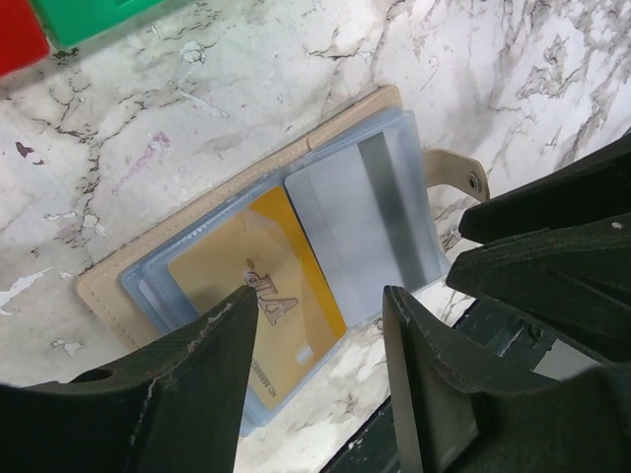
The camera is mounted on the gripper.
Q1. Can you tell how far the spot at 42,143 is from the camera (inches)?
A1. about 5.2 in

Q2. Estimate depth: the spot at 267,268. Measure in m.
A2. about 0.175 m

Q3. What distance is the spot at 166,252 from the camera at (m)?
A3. about 0.152 m

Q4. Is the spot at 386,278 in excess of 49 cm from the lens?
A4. nope

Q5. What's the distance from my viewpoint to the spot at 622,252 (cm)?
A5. about 12.5 cm

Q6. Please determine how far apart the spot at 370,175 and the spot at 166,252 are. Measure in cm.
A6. about 9.5 cm

